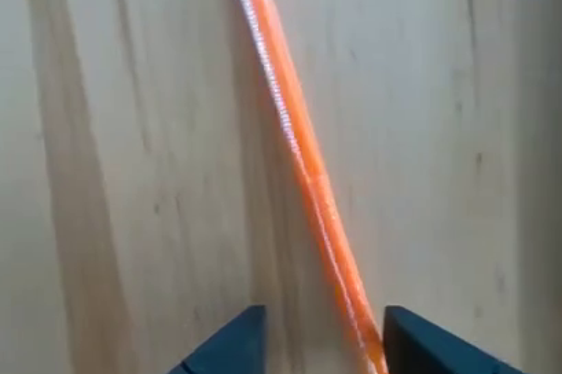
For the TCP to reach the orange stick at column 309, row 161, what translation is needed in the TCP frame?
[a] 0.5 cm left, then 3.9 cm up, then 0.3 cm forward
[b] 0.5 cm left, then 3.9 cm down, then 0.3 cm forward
[a]
